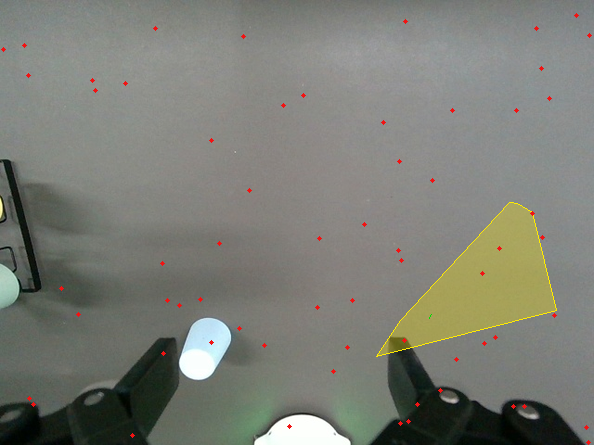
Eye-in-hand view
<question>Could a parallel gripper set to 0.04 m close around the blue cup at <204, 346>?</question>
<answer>no</answer>
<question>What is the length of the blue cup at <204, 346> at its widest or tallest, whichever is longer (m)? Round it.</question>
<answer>0.11 m</answer>
